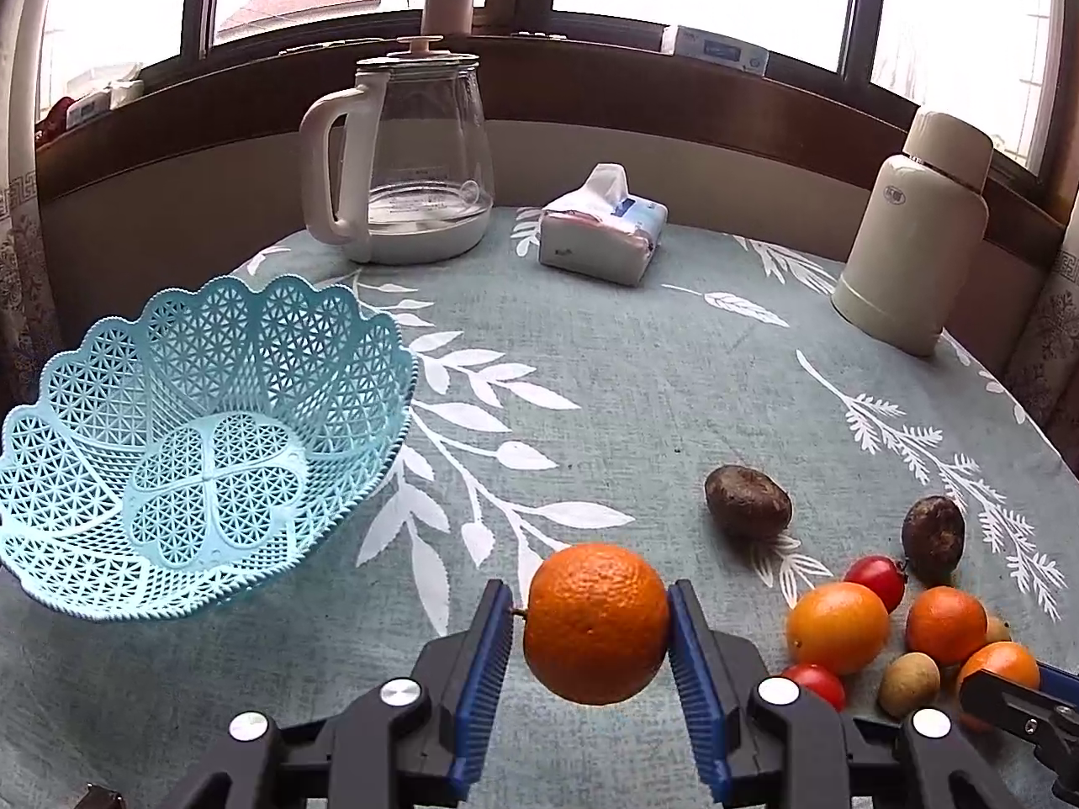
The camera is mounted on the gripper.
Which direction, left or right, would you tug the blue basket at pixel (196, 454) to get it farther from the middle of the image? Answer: left
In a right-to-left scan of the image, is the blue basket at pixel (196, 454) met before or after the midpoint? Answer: after
